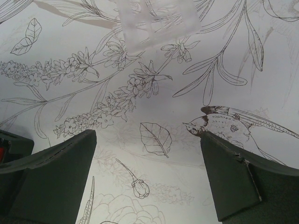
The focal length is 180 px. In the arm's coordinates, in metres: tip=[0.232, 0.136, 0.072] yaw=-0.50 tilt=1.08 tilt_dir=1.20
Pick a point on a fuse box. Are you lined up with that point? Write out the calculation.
Fuse box: at (9, 146)
Spot straight below the gripper: (159, 138)
Gap right in the image ≈ -0.178 m
Gap up in the image ≈ -0.008 m
Image right, in the arm's axes = (cos(yaw), sin(yaw)) = (cos(-0.50), sin(-0.50)) = (0.878, -0.479)
Image up, in the arm's axes = (-sin(yaw), cos(yaw)) = (0.479, 0.878)
Move = gap right × image right + gap up × image up = -0.178 × (0.878, -0.479) + (-0.008) × (0.479, 0.878) = (-0.160, 0.078) m
Goal = tip + move = (0.232, 0.136) + (-0.160, 0.078) = (0.072, 0.214) m
Distance to move = √((-0.160)² + 0.078²) = 0.178 m
Lined up (within 0.02 m)? 0.178 ≥ 0.02, so no
